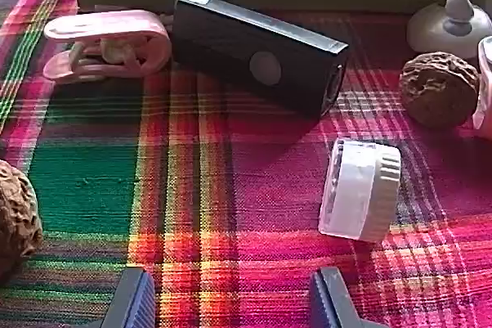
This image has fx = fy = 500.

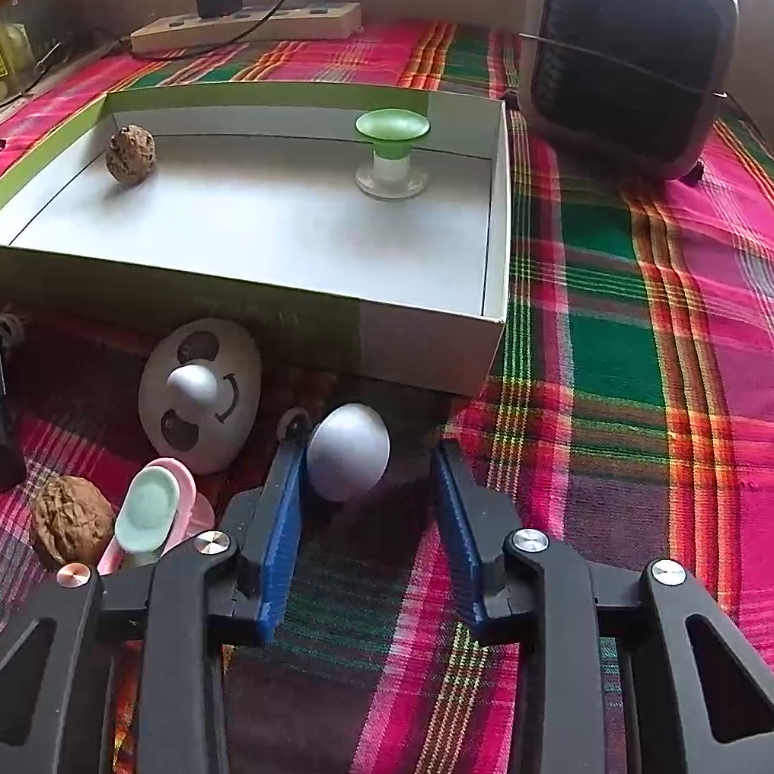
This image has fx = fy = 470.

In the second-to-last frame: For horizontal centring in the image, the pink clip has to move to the right.
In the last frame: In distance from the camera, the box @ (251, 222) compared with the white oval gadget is farther.
